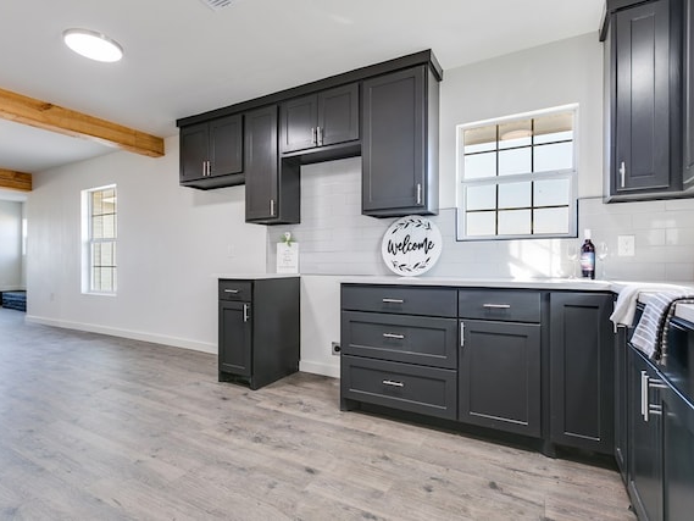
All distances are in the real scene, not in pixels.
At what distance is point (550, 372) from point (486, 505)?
0.74 meters

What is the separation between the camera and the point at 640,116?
205cm

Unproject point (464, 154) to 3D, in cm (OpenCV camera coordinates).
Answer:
(91, -83, 292)

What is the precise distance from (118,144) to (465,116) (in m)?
3.78

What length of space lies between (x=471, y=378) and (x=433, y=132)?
177cm

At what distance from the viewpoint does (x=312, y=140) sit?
3.16 m

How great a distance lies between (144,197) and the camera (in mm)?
4883

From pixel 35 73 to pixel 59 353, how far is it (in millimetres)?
2900

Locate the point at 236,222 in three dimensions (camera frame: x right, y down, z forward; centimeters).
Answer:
(-122, -42, 409)

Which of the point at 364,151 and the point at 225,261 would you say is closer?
the point at 364,151

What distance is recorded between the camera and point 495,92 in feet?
9.05

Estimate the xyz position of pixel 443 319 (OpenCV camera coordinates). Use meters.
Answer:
(0.57, 0.35, 2.22)

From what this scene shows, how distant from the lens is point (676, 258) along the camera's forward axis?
2.21 metres

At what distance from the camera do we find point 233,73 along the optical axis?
3066mm

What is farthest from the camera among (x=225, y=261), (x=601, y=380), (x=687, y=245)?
(x=225, y=261)

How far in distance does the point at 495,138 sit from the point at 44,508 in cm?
336

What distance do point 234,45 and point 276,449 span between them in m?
2.69

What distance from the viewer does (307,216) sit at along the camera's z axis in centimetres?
358

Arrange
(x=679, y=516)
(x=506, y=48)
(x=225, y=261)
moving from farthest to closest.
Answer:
(x=225, y=261) → (x=506, y=48) → (x=679, y=516)

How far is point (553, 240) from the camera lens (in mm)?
2528

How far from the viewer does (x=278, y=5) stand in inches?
88.5

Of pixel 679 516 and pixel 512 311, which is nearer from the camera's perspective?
pixel 679 516

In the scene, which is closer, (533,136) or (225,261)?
(533,136)
